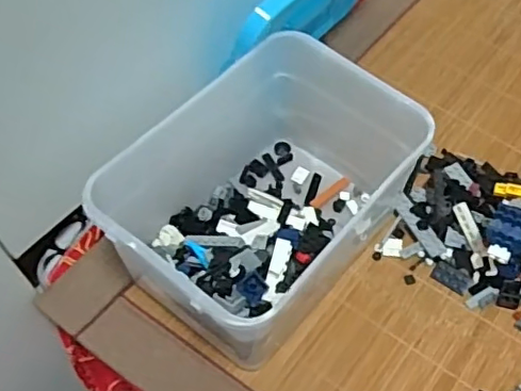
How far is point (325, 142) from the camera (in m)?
0.393
